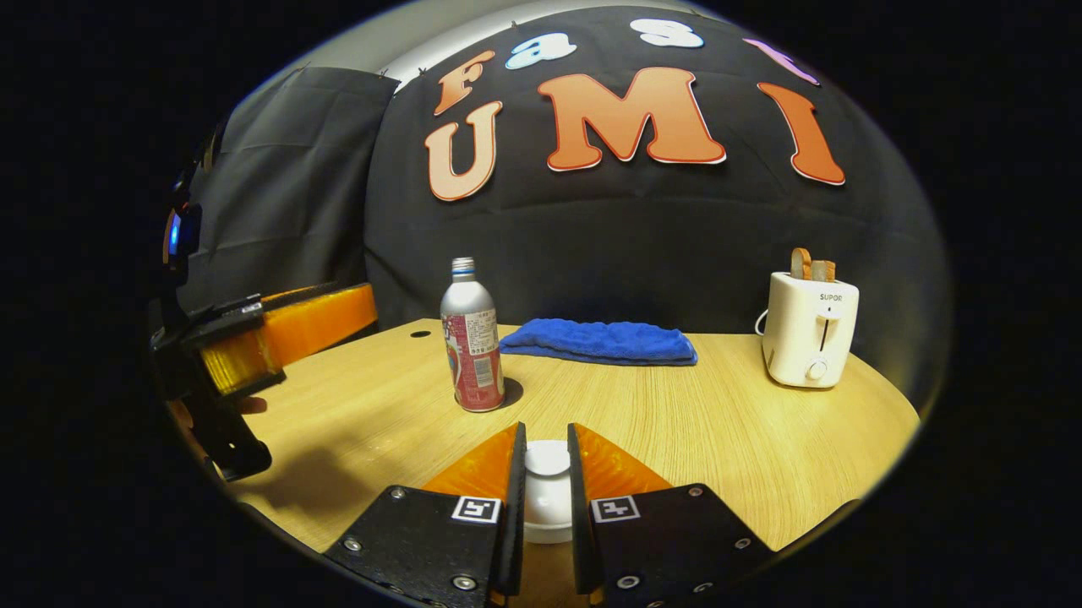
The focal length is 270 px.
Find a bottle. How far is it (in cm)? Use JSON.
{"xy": [467, 309], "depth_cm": 28.0}
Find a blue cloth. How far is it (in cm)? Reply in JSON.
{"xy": [595, 343], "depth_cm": 48.5}
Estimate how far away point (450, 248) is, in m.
0.740
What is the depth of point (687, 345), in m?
0.400
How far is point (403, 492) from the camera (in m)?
0.065
